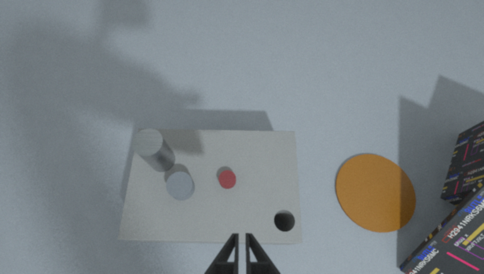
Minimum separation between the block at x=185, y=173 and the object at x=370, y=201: 62 millimetres
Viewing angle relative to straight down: 23°
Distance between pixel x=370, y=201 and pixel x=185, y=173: 226 millimetres
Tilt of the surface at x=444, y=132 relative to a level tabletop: 0°
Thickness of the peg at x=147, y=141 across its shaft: 25 millimetres
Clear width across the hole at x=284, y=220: 19 millimetres
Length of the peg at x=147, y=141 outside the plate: 48 millimetres
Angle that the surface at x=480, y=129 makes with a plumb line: 0°
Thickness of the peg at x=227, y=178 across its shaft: 17 millimetres
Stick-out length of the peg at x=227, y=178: 8 millimetres
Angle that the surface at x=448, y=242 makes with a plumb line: 44°
